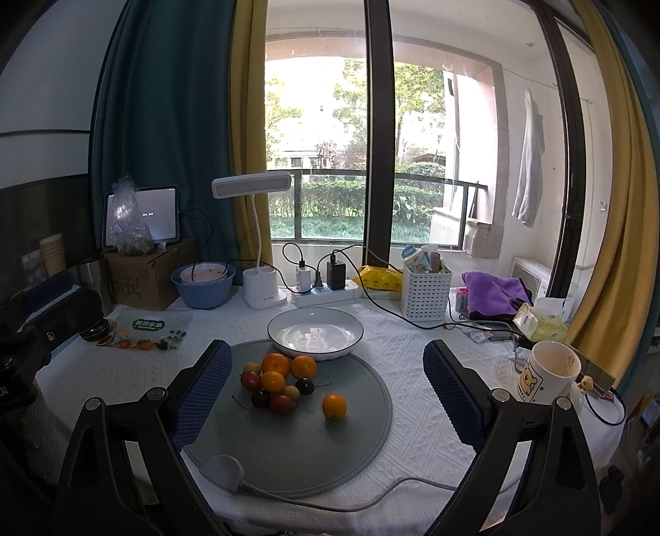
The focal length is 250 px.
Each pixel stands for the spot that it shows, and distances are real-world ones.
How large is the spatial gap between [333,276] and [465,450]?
486 mm

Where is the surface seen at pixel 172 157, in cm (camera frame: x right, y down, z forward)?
(-44.8, -32.8, 59.2)

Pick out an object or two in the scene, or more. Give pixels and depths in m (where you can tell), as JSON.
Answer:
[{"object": "cardboard box", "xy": [144, 274], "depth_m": 0.486}, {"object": "round grey mat", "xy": [297, 445], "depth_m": 0.250}, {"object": "mug", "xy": [548, 372]}, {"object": "empty white plate", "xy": [315, 334], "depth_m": 0.483}, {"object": "plastic bag", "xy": [128, 218], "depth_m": 0.517}]

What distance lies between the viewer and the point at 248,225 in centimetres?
61.4

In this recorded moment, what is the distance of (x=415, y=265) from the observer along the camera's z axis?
0.525 m

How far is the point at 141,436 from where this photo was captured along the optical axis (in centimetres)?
4.6

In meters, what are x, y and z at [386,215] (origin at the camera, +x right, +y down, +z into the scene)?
(0.166, -0.150, 0.677)

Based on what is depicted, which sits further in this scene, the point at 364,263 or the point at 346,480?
the point at 364,263

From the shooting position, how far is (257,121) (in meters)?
0.497

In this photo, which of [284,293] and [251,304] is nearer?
[251,304]

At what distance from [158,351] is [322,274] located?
49.4 cm

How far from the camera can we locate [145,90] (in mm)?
458

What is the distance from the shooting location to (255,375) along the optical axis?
0.336m

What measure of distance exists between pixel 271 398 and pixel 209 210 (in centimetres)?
55.1

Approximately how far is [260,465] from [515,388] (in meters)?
0.391

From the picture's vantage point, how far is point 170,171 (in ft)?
2.007

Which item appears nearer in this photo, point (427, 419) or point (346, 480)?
point (346, 480)

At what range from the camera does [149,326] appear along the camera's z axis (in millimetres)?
459
